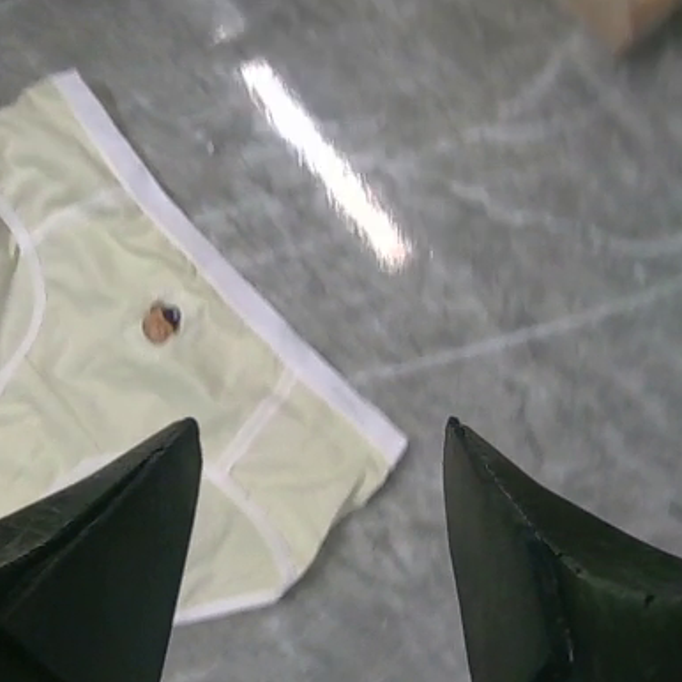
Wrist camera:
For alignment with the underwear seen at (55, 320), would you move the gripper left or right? left
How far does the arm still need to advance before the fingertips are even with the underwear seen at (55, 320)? about 169 mm
